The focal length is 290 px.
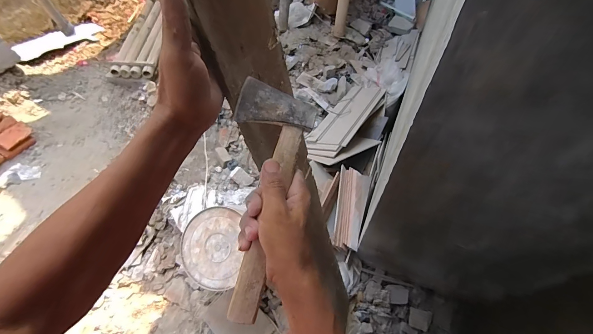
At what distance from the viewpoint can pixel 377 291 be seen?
4.578ft

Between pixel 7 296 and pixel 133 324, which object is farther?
pixel 133 324

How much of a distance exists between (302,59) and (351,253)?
1.523m

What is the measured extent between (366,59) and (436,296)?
71.22 inches

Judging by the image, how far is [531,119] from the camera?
505 mm

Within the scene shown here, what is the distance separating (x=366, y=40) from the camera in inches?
104.44

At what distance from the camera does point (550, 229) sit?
2.375 ft

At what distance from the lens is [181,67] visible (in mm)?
250

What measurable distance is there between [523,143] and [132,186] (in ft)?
2.115

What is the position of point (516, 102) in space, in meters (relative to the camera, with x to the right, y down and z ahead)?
(0.364, -0.108, 0.483)

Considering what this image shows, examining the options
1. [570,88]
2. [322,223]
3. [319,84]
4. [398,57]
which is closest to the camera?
[570,88]

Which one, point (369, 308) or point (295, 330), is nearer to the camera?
point (295, 330)

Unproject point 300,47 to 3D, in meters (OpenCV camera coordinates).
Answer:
(0.033, -0.947, 2.321)

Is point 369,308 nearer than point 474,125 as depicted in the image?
No

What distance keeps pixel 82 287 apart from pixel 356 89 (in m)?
2.036

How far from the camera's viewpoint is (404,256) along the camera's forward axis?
1.280m

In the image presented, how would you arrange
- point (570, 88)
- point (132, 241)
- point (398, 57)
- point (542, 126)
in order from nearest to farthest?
point (132, 241)
point (570, 88)
point (542, 126)
point (398, 57)

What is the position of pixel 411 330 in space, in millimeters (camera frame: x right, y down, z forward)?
(548, 776, 1390)

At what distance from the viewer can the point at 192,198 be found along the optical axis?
155.2cm

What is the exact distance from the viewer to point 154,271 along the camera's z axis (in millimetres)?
1566

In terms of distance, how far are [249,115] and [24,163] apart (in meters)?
2.608

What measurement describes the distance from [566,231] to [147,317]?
5.421 ft

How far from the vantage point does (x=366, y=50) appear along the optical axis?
2519 millimetres
